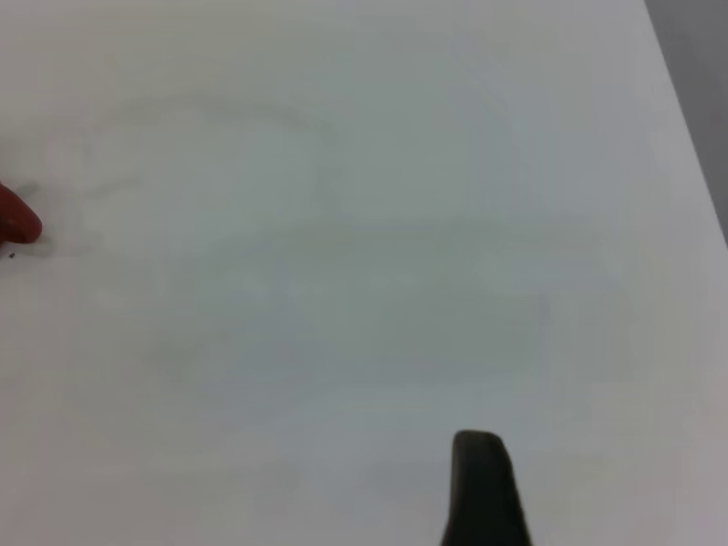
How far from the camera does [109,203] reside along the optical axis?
22.98 inches

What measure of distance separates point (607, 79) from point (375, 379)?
335 mm

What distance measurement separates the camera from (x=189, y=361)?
51.6cm

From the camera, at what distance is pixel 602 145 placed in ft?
1.992

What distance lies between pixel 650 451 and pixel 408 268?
20.1 centimetres

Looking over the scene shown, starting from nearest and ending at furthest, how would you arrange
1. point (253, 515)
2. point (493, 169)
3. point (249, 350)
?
point (253, 515) → point (249, 350) → point (493, 169)

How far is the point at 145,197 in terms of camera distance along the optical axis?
58.7 centimetres

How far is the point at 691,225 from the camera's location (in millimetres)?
568

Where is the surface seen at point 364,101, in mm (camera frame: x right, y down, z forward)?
(0, -144, 634)

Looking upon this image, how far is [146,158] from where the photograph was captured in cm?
60.6

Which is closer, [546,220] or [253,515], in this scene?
[253,515]

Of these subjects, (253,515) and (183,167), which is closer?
(253,515)

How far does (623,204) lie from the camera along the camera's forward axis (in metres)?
0.578

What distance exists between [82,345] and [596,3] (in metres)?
0.527

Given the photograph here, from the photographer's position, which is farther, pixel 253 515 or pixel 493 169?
pixel 493 169

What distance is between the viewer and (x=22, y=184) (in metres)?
0.593

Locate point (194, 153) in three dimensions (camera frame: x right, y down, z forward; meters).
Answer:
(-0.137, -0.097, 0.607)

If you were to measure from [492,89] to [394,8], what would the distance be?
12.9 centimetres

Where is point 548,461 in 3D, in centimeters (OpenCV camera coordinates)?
(11.6, 11.9, 47.9)

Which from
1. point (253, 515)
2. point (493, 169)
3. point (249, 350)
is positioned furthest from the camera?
point (493, 169)

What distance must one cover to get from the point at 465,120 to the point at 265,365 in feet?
0.870

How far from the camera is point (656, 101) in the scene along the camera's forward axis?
629 mm

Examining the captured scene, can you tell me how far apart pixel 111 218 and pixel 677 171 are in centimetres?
43.9
